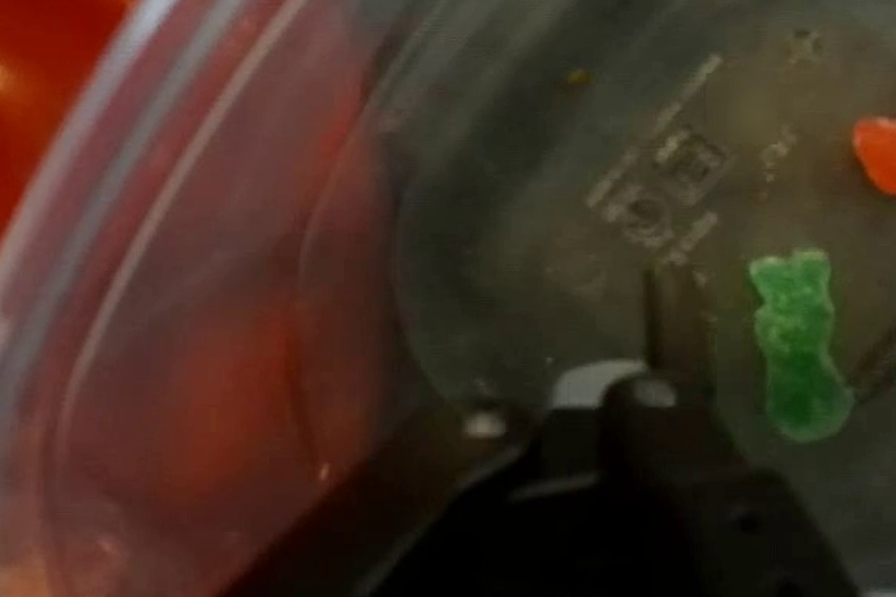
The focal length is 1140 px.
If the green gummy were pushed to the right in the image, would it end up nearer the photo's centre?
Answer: No.
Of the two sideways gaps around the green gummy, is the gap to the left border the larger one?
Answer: Yes.
